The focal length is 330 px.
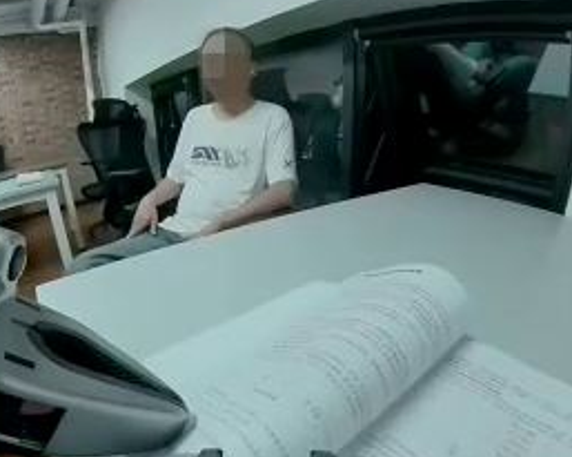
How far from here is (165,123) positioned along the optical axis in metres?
3.15

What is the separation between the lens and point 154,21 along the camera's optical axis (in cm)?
224.0

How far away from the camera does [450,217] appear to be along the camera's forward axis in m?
0.64

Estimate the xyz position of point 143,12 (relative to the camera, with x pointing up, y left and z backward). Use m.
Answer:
(1.741, 1.076, -2.373)

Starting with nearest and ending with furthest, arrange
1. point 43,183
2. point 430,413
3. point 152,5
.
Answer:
point 430,413 < point 43,183 < point 152,5

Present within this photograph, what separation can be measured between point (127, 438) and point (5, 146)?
15.375 feet

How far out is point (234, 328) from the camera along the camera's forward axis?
29.3 cm

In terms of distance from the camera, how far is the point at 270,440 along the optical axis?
14.1 centimetres

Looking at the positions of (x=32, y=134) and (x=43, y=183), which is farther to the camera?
(x=32, y=134)

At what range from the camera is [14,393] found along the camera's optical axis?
0.09 meters

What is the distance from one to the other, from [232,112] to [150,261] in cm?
87.9

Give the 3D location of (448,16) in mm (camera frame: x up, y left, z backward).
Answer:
(749, -561, -1059)

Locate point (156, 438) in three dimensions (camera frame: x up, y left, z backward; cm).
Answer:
(-10.2, 6.4, -13.8)

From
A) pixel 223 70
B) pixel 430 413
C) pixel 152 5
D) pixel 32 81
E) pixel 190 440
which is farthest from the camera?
pixel 32 81

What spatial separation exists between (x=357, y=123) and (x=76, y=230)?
7.645ft

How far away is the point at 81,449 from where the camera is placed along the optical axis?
10.8cm

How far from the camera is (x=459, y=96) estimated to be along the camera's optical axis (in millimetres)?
1181

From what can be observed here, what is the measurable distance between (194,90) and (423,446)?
2.82m

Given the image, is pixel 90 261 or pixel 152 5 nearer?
pixel 90 261

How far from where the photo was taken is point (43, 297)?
0.36m

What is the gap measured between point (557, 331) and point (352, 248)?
280 millimetres

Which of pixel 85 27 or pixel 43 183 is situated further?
pixel 85 27

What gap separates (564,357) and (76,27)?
4787 mm
